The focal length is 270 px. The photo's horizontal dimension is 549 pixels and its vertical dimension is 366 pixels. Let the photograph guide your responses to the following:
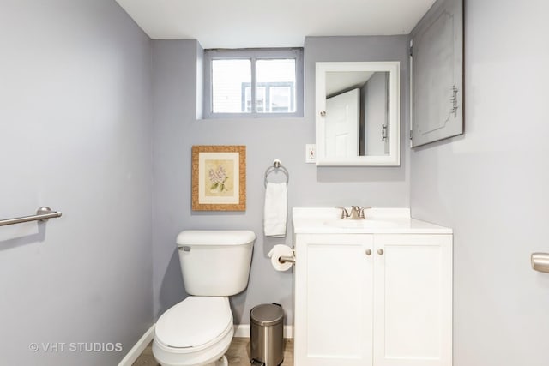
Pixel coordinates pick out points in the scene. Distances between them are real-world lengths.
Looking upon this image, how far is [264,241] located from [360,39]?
5.03 feet

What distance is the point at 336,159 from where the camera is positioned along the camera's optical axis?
1792 mm

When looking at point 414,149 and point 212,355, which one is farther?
point 414,149

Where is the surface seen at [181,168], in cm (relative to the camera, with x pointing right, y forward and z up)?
(-66, 189, 10)

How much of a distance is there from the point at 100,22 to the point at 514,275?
6.95 ft

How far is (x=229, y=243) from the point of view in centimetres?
164

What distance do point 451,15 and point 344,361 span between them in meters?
1.83

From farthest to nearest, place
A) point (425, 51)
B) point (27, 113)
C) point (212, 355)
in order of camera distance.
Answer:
point (425, 51)
point (212, 355)
point (27, 113)

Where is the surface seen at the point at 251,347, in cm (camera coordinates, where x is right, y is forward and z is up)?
(-14, 160, -99)

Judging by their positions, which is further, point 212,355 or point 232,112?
point 232,112

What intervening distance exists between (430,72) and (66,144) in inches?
73.3

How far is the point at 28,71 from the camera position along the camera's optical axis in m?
0.97

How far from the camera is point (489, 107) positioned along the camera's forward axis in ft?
3.54

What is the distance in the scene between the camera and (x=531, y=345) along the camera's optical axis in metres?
0.90

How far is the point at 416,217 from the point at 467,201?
534mm

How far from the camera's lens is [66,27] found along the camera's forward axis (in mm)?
1127

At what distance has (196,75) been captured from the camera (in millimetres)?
1880

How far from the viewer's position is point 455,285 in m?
1.33

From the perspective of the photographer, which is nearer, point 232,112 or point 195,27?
point 195,27

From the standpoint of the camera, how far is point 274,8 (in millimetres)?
1511

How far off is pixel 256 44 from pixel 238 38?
14 centimetres

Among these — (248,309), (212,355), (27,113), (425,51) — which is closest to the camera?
(27,113)

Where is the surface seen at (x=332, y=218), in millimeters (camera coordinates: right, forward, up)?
(398, 1832, -242)
